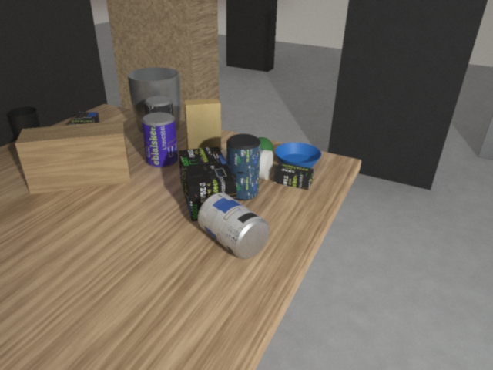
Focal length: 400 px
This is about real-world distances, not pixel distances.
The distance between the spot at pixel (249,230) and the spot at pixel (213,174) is 17 cm.
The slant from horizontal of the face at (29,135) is 0°.
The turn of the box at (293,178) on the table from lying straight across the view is 22°.
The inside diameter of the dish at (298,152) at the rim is 11 cm.
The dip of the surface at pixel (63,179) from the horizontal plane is 90°.
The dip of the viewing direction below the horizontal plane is 31°.
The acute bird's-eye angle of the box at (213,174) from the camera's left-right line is 74°.
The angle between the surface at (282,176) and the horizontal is 90°.
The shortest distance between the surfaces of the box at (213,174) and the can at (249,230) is 1 cm.
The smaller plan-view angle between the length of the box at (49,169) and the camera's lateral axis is 16°.
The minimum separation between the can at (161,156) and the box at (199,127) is 2 cm.
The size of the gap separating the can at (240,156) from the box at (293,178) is 5 cm.
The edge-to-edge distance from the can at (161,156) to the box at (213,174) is 7 cm.
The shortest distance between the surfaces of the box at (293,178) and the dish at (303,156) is 2 cm.
